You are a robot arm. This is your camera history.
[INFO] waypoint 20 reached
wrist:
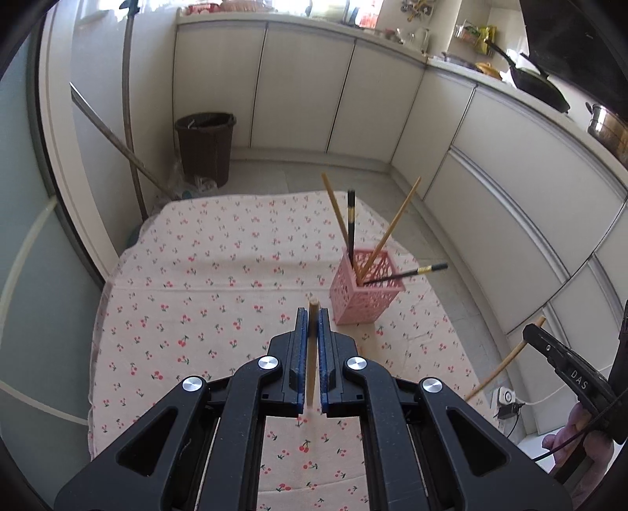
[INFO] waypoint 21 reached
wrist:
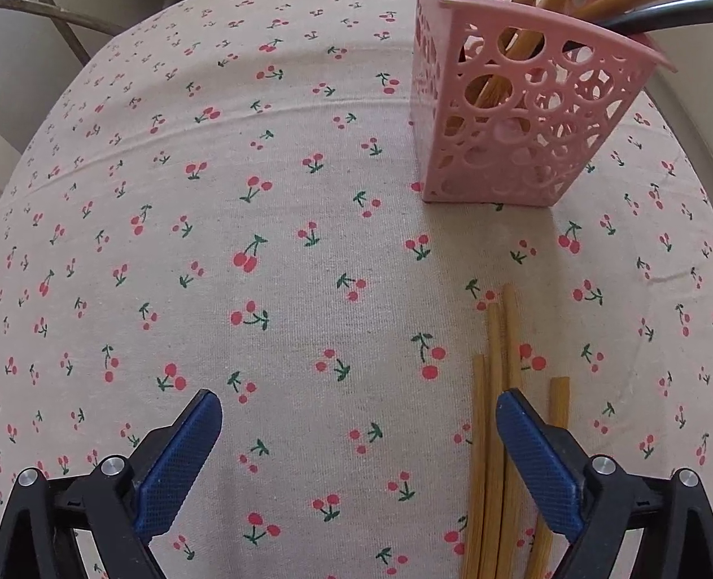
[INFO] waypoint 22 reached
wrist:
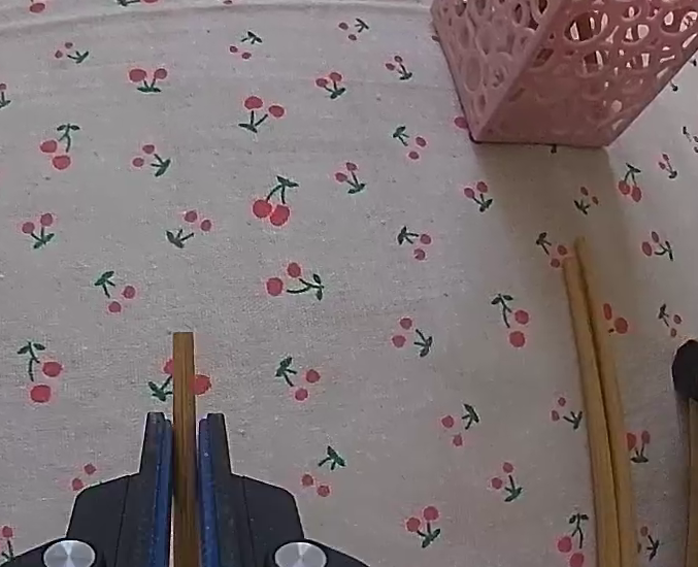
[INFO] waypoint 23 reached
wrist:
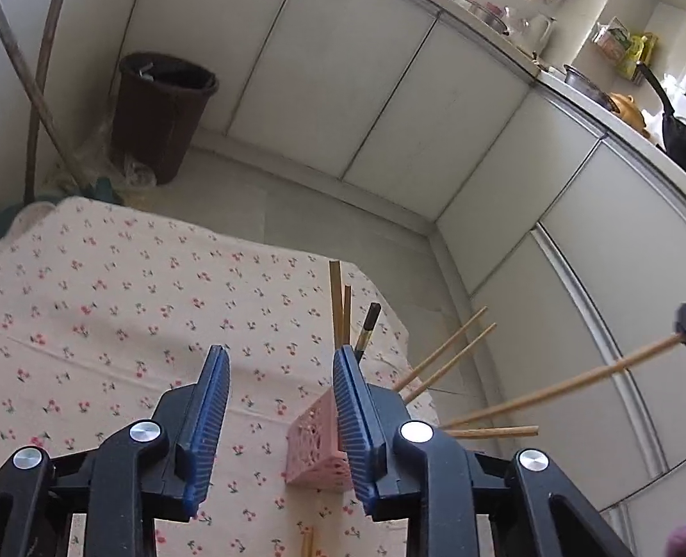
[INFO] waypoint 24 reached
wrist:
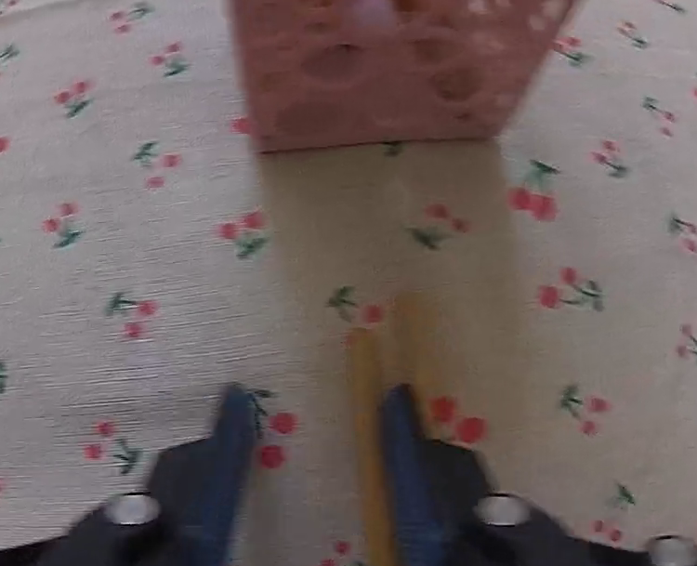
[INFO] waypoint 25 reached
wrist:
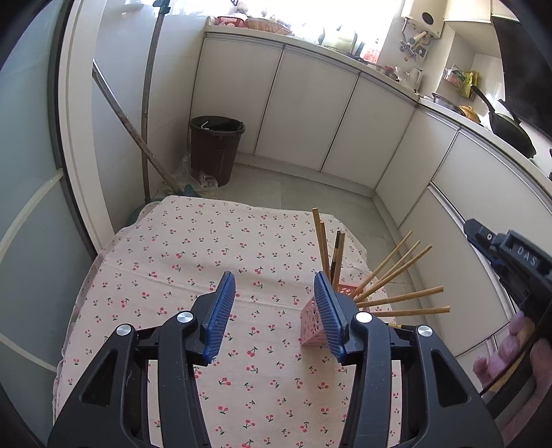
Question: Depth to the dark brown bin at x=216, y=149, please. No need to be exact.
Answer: Somewhere near 33 inches.

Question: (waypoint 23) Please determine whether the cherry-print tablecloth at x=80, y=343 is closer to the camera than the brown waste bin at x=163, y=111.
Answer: yep

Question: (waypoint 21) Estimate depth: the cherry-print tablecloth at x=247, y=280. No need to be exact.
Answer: I'd estimate 6 inches.

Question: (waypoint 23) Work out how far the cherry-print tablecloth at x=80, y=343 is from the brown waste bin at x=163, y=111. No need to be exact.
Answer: About 25 inches.

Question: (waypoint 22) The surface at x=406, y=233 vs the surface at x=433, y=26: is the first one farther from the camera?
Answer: nope

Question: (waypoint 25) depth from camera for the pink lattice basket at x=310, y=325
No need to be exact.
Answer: The pink lattice basket at x=310, y=325 sits about 12 inches away.

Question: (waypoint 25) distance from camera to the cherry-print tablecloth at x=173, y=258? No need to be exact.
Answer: Roughly 14 inches from the viewpoint.

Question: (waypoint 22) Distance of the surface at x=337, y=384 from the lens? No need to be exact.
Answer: Estimated at 7 inches.

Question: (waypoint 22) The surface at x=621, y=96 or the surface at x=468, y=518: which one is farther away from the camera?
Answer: I'd go with the surface at x=621, y=96.

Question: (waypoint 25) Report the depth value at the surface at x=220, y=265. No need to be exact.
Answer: 15 inches, roughly.

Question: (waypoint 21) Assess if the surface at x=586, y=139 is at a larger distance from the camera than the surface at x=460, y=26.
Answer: yep

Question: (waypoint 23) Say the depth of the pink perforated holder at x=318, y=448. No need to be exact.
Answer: About 12 inches.

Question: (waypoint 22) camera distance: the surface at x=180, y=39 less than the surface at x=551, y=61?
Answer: nope

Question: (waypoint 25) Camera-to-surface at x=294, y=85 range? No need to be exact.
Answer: Approximately 35 inches.

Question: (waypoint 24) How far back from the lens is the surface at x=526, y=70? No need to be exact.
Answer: Its depth is about 4 inches.

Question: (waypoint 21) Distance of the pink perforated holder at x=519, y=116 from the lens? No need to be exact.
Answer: Close to 4 inches.

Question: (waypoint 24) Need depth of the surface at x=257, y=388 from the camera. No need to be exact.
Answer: It's about 5 inches away.

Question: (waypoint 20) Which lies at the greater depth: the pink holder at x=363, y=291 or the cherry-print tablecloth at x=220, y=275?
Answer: The more distant is the cherry-print tablecloth.

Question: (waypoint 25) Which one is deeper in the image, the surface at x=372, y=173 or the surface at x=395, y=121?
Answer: Looks like the surface at x=372, y=173.

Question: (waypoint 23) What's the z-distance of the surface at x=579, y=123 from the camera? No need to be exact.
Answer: I'd estimate 35 inches.

